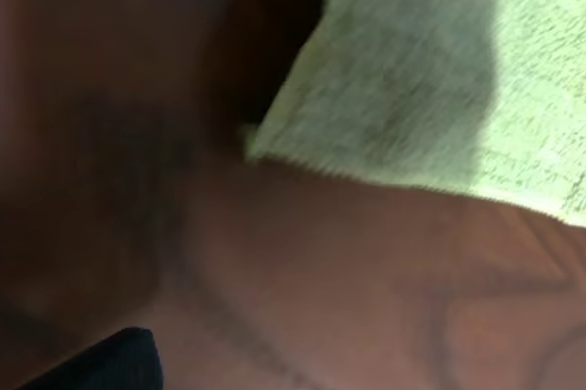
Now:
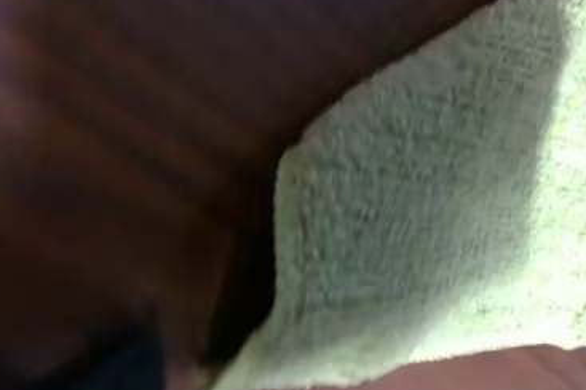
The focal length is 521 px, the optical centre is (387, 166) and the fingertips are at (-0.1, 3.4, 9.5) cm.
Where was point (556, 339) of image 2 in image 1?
[553, 210]
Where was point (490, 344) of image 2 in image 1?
[493, 195]
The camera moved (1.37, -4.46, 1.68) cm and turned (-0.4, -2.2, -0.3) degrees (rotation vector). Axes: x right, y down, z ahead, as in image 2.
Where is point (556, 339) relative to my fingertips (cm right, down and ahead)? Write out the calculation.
In image 1: (553, 210)
Lens distortion: small
Corrected for the turn = (553, 210) rotated by (0.4, 2.2, 0.3) degrees = (575, 208)
Parallax in y = 208 - 339 = -131 px
Pixels from centre = 208 - 166 = 42 px
Depth = (focal length × move down - pixels from centre × move ahead) / parallax = (521 × (-4.46) - 42 × 1.68) / (-131) = (-2323.66 - 70.56) / (-131) = -2394.22 / (-131) = 18.3 cm
Right of the camera = (x - centre x) × depth / focal length = (556 - 387) × 18.3 / 521 = 5.9 cm
Down from the camera = (y - centre y) × depth / focal length = (339 - 166) × 18.3 / 521 = 6.1 cm
Offset = (right, down, depth) - fingertips = (5.9, 6.1, 18.3) - (-0.1, 3.4, 9.5) = (6.0, 2.7, 8.8) cm
Between the fingers? no
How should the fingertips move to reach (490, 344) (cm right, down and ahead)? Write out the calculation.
In image 1: (493, 195)
Lens distortion: small
Corrected for the turn = (493, 195) rotated by (0.4, 2.2, 0.3) degrees = (514, 192)
Parallax in y = 192 - 344 = -152 px
Pixels from centre = 192 - 166 = 26 px
Depth = (focal length × move down - pixels from centre × move ahead) / parallax = (521 × (-4.46) - 26 × 1.68) / (-152) = (-2323.66 - 43.68) / (-152) = -2367.34 / (-152) = 15.6 cm
Right of the camera = (x - centre x) × depth / focal length = (490 - 387) × 15.6 / 521 = 3.1 cm
Down from the camera = (y - centre y) × depth / focal length = (344 - 166) × 15.6 / 521 = 5.3 cm
Offset = (right, down, depth) - fingertips = (3.1, 5.3, 15.6) - (-0.1, 3.4, 9.5) = (3.2, 1.9, 6.1) cm
Between the fingers? no
